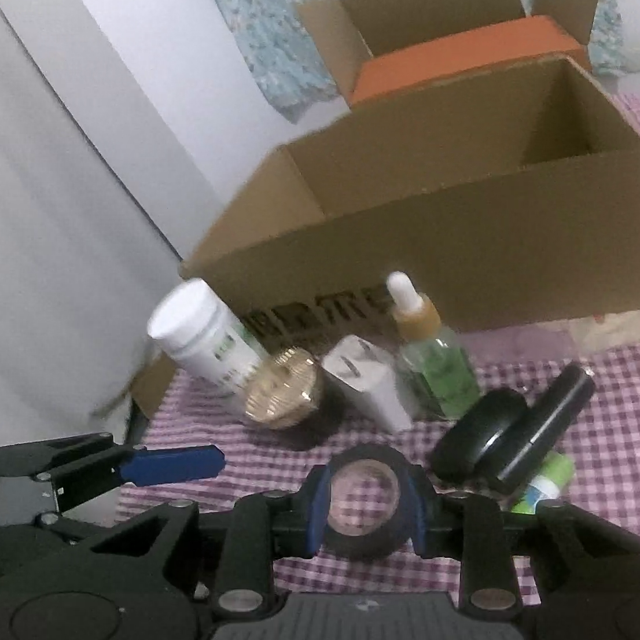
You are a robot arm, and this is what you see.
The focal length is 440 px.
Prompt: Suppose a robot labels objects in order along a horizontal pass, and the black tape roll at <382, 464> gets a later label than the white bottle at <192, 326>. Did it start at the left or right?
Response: left

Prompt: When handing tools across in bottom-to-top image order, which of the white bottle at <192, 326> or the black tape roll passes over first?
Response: the black tape roll

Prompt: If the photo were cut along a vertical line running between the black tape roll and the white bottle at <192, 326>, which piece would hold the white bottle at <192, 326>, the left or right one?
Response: left

